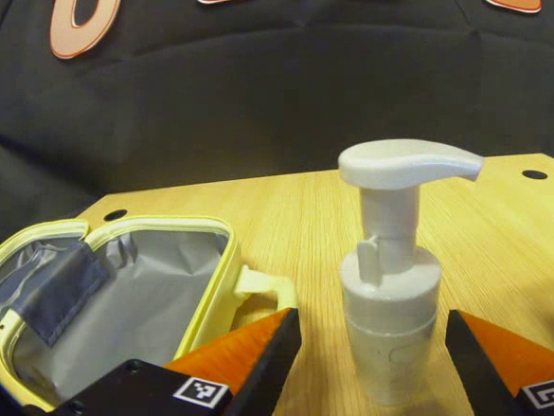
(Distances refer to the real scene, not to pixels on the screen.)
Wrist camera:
So how far is the spot at pixel 373,4 from the spot at pixel 341,88? Answer in a sentence. Answer: distance from the spot at pixel 373,4 to the spot at pixel 341,88 is roughly 7.9 in
The spot at pixel 341,88 vs the spot at pixel 322,234, which is nearer the lens? Answer in a sentence. Answer: Of the spot at pixel 341,88 and the spot at pixel 322,234, the shallower in depth is the spot at pixel 322,234.
Camera distance of the spot at pixel 373,4? Answer in a sentence. Answer: The range from the camera to the spot at pixel 373,4 is 16.4 in.
Which object, the spot at pixel 425,390 or the spot at pixel 375,161, has more distance to the camera? Answer in a sentence. Answer: Of the two, the spot at pixel 425,390 and the spot at pixel 375,161, the farther is the spot at pixel 425,390.
does the camera sit more than 30 in from the spot at pixel 341,86
(yes/no) Answer: no
Find the distance between the spot at pixel 484,316 and the camera. Answer in a sentence. Answer: The camera is separated from the spot at pixel 484,316 by 8.2 in.
